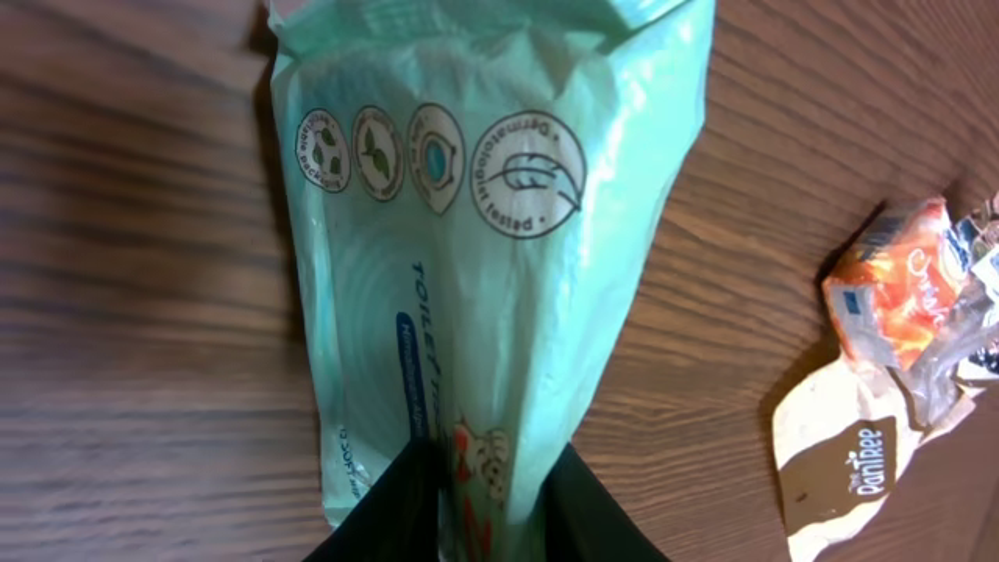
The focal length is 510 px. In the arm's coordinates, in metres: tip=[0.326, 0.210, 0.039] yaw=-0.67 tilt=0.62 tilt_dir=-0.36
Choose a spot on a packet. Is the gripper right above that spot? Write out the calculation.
Packet: pixel (490, 119)
Where the gripper would land: (398, 379)
Offset right in the image ≈ -0.009 m (measured in the arm's xy plane; from this camera angle, the point appears right of the landing spot)
Offset up in the image ≈ 0.062 m
Image right, in the arm's axes = (cos(yaw), sin(yaw)) = (cos(-0.67), sin(-0.67)) = (0.784, -0.621)
Image up, in the arm's axes = (-sin(yaw), cos(yaw)) = (0.621, 0.784)
Move = offset right × image right + offset up × image up = -0.009 × (0.784, -0.621) + 0.062 × (0.621, 0.784) = (0.031, 0.054) m
Target = tip + move = (0.326, 0.210) + (0.031, 0.054) = (0.357, 0.264) m
Distance to move = √(0.031² + 0.054²) = 0.062 m
Lined up (within 0.02 m)? 0.062 ≥ 0.02, so no
